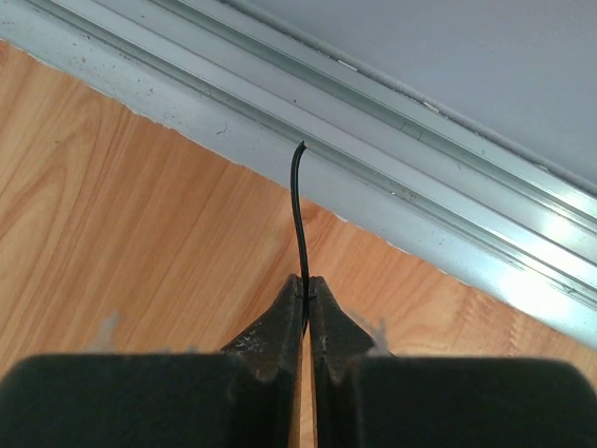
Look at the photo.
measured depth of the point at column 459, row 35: 0.213 meters
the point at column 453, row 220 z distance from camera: 0.197 meters
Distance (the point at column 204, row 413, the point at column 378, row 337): 0.157 meters
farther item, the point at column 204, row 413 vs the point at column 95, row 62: the point at column 95, row 62
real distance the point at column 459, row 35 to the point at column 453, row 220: 0.099 meters
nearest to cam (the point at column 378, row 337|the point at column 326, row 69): the point at column 378, row 337
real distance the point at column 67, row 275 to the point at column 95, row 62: 0.108 meters
